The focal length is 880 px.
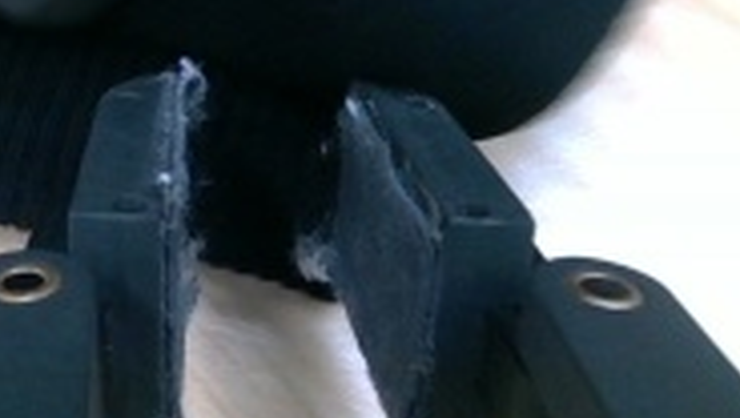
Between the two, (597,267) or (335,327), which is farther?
(335,327)

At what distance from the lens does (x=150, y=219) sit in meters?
0.07

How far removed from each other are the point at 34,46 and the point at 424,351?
6.7cm

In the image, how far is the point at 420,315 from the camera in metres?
0.08

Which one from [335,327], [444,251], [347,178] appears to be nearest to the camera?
[444,251]

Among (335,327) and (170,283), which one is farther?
(335,327)

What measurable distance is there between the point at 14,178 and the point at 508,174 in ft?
0.23

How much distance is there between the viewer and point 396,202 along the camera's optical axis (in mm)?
83

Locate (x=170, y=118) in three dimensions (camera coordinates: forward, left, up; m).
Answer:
(0.085, 0.020, 0.009)

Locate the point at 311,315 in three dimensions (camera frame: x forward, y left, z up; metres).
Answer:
(0.115, 0.008, -0.014)

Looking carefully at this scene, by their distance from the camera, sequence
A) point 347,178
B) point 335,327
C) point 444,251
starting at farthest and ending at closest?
1. point 335,327
2. point 347,178
3. point 444,251

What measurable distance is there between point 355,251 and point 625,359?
3.4 centimetres

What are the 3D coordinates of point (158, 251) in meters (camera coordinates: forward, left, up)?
(0.070, 0.017, -0.004)

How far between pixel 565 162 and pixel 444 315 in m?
0.07

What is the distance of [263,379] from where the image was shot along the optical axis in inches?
4.65

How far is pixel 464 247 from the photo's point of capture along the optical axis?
7.4 centimetres

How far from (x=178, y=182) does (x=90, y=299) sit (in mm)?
18

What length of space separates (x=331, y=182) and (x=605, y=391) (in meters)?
0.05

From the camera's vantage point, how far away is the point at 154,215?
2.73 inches

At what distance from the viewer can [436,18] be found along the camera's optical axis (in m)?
0.11

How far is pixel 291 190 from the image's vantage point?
107 millimetres

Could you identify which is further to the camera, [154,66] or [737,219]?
[737,219]

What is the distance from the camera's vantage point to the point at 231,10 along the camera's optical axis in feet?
0.34
